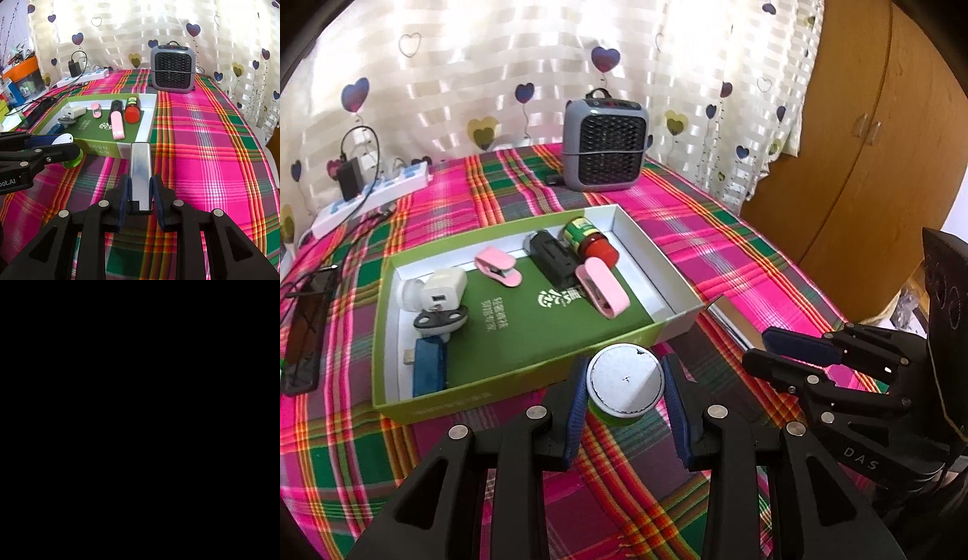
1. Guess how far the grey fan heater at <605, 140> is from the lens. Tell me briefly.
Somewhere near 297 mm.
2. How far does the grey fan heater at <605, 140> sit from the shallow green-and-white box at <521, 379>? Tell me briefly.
Approximately 291 mm.
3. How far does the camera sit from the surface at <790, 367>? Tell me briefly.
Depth: 125 mm.
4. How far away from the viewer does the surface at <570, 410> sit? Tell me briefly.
Somewhere near 81 mm.
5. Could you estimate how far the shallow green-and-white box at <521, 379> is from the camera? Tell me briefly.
About 142 mm from the camera.
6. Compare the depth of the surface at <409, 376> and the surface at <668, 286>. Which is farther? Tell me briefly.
The surface at <668, 286>, it's more distant.
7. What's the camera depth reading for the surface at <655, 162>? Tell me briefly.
About 501 mm.
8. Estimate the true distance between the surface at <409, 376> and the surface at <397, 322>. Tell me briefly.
It comes to 54 mm.
